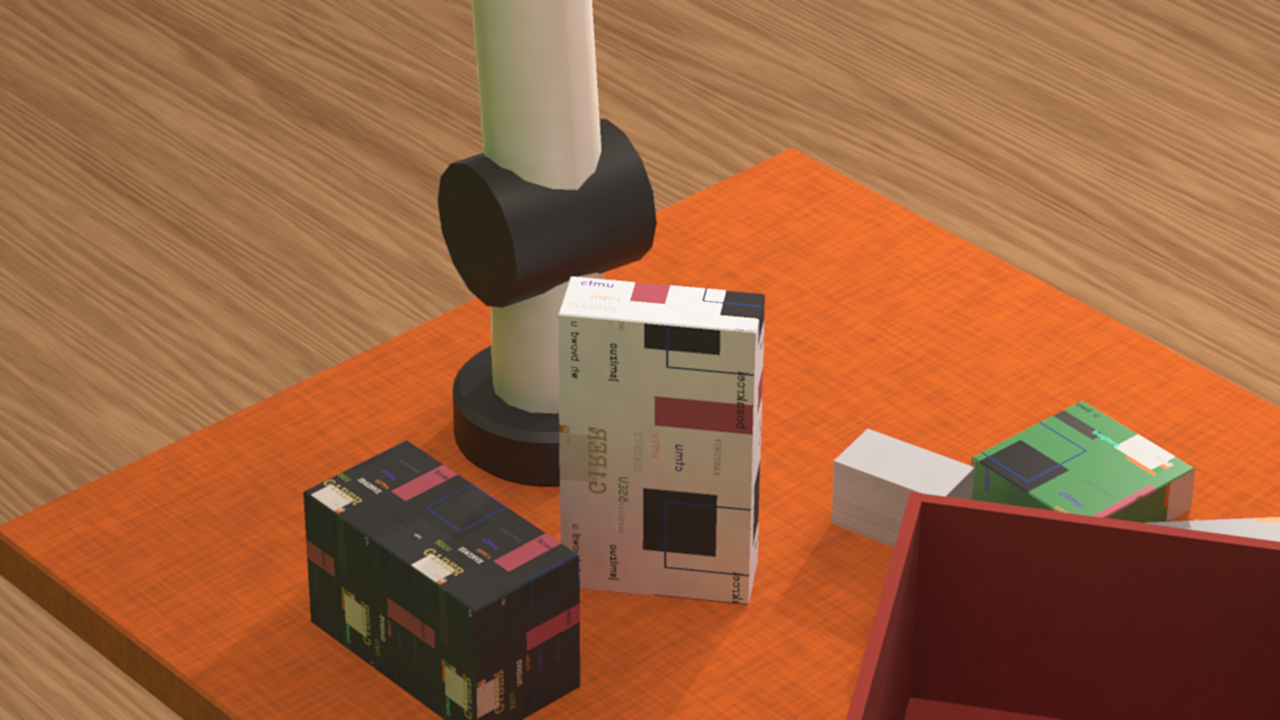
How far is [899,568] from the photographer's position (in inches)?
63.82

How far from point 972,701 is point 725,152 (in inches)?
87.43

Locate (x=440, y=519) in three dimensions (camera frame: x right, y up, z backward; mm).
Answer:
(-96, -76, -1716)

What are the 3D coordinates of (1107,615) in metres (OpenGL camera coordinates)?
(0.219, -0.120, -1.676)

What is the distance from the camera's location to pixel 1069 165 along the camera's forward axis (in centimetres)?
388.7

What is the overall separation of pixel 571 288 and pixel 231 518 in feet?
0.803

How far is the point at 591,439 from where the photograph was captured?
175.2cm

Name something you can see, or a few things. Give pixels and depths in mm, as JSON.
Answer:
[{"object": "block", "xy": [888, 482], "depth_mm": 1816}]

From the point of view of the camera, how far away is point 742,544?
5.815ft

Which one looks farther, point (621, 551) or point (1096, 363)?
point (1096, 363)

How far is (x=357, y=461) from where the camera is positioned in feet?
6.220

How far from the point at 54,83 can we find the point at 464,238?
2.282 m

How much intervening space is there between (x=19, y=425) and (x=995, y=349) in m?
1.683

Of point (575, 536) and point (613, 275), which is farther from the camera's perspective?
point (613, 275)

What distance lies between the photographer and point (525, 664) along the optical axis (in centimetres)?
170.0

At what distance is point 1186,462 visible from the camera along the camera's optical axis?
6.228 ft

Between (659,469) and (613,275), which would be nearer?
(659,469)

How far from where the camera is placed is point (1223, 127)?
155.78 inches
